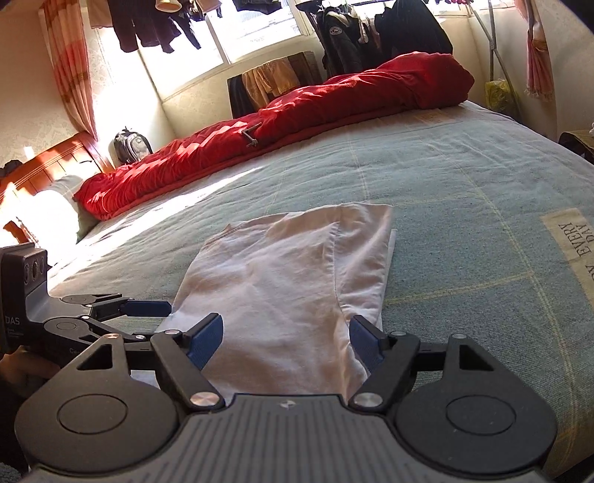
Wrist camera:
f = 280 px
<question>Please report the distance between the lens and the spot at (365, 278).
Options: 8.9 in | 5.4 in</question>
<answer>8.9 in</answer>
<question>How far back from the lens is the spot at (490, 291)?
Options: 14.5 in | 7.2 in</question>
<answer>7.2 in</answer>
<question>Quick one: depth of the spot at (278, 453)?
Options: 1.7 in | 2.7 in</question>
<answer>1.7 in</answer>
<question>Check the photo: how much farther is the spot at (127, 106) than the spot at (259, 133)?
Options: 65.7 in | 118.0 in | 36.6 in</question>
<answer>36.6 in</answer>
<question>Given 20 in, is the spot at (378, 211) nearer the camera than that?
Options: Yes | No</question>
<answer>Yes</answer>
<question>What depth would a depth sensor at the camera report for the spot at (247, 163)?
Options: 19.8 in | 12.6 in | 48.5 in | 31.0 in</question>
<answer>31.0 in</answer>
